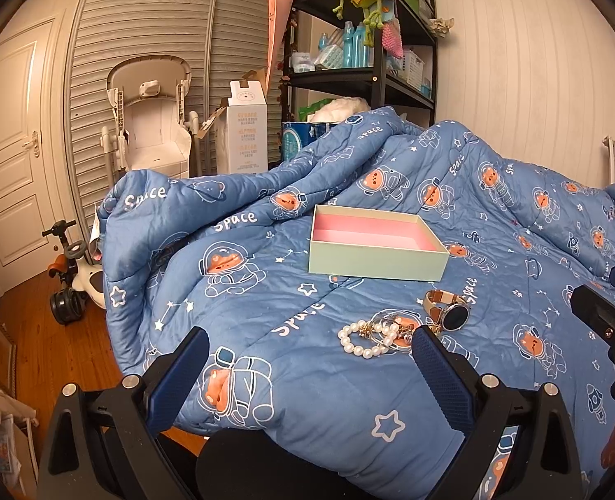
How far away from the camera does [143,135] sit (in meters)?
1.041

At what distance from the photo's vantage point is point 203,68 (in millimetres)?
1169

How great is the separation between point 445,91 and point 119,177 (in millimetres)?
1880

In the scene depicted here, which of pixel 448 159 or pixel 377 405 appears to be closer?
pixel 377 405

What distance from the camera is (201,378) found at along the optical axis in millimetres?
212

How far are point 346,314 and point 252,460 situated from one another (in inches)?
7.16

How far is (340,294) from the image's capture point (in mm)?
308

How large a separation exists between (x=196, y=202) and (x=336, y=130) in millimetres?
441

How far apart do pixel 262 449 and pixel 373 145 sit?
609 millimetres

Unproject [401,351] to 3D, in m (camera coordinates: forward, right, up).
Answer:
(0.225, 0.094, -0.100)

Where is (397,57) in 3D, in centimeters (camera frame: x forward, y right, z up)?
(68.9, 32.9, 70.9)

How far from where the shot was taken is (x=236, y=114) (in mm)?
600

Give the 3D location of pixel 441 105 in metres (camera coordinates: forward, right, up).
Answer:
(1.203, 0.814, 0.886)

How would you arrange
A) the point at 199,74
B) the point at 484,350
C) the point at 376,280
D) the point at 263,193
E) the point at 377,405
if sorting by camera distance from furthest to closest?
the point at 199,74, the point at 263,193, the point at 376,280, the point at 484,350, the point at 377,405

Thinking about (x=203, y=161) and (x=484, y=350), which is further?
(x=203, y=161)

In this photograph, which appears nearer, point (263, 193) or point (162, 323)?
point (162, 323)

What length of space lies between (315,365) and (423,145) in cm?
52.6

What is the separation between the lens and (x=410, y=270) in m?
0.332

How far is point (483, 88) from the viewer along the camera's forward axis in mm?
964

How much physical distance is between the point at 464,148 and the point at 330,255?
0.488 metres

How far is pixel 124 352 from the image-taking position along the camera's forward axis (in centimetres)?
25.8

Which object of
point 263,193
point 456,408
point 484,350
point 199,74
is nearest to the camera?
point 456,408

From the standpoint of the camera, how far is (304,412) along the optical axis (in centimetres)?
16.6
